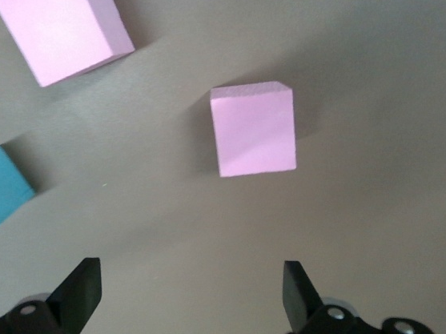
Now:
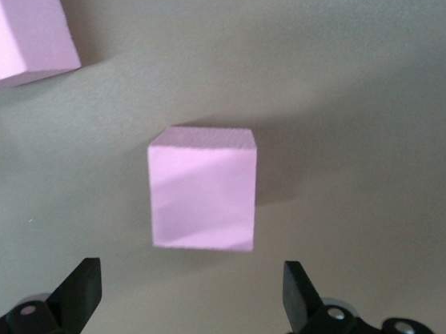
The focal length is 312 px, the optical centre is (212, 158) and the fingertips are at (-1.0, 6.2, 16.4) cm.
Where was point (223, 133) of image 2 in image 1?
[258, 85]
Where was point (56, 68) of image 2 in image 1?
[123, 52]
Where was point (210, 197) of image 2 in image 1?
[261, 131]
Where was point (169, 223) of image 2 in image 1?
[231, 156]
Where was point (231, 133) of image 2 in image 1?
[264, 84]
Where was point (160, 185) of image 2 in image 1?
[222, 128]
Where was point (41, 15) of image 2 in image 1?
[107, 11]
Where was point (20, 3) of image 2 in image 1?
[97, 4]
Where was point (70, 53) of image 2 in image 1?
[127, 39]
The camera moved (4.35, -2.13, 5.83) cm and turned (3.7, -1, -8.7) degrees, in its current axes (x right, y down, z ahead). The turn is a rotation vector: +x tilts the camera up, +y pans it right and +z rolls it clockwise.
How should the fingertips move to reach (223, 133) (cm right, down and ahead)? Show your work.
Match in image 1: (258, 85)
Lens distortion: small
Without the rotation = (258, 85) rotated by (-3.7, 1, 8.7) degrees = (272, 114)
Disparity in x = 272 - 223 = 49 px
Pixels from centre = 272 - 212 = 60 px
Depth = (focal length * move right - pixels from centre * move ahead) / disparity = (312 * 4.35 - 60 * 5.83) / 49 = (1357.2 - 349.8) / 49 = 1007.4 / 49 = 20.6 cm
Right of the camera = (x - centre x) * depth / focal length = (223 - 212) * 20.6 / 312 = 0.7 cm
Down from the camera = (y - centre y) * depth / focal length = (133 - 158) * 20.6 / 312 = -1.7 cm
Offset = (right, down, depth) - fingertips = (0.7, -1.7, 20.6) - (-1.0, 6.2, 16.4) = (1.7, -7.9, 4.2) cm
Between the fingers? no
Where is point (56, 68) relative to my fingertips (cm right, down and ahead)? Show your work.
Match in image 1: (123, 52)
Lens distortion: small
Without the rotation = (123, 52) rotated by (-3.7, 1, 8.7) degrees = (146, 63)
Disparity in x = 146 - 56 = 90 px
Pixels from centre = 146 - 212 = -66 px
Depth = (focal length * move right - pixels from centre * move ahead) / disparity = (312 * 4.35 - (-66) * 5.83) / 90 = (1357.2 - (-384.78)) / 90 = 1741.98 / 90 = 19.4 cm
Right of the camera: about -9.9 cm
Down from the camera: about -5.7 cm
Offset = (right, down, depth) - fingertips = (-9.9, -5.7, 19.4) - (-1.0, 6.2, 16.4) = (-8.9, -11.9, 3.0) cm
Between the fingers? no
